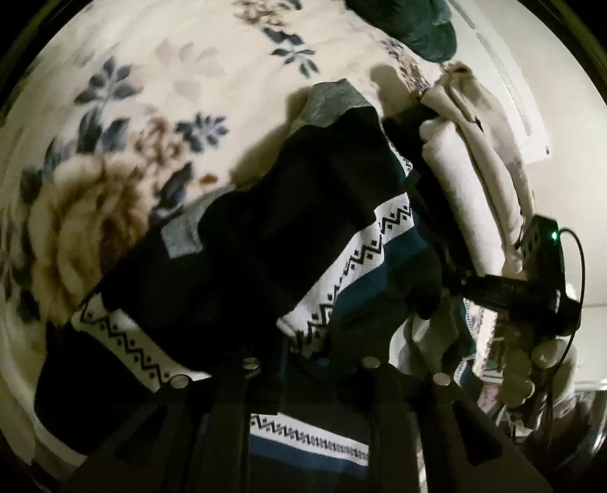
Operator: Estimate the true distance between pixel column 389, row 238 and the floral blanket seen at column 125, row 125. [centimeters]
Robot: 19.9 centimeters
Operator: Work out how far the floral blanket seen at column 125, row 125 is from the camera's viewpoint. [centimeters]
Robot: 9.8 centimeters
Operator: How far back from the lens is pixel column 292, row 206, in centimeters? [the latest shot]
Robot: 13.1 centimeters
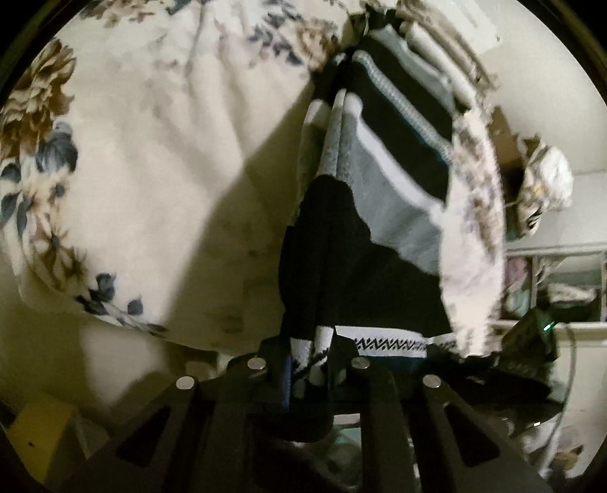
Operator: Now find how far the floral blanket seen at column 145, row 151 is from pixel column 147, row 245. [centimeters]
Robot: 7.5 centimeters
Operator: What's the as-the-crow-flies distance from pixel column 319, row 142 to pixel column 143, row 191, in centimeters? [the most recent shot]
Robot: 14.1 centimeters
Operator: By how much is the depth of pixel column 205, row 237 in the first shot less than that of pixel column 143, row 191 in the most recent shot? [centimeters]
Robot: 2.5 centimeters
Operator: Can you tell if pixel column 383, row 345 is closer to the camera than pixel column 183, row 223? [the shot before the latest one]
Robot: No
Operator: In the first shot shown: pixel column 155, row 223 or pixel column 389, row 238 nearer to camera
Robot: Pixel column 155, row 223
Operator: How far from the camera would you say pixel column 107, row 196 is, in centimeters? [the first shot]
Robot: 9.7 centimeters
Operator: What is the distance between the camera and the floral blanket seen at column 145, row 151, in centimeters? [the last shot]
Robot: 13.8 centimeters
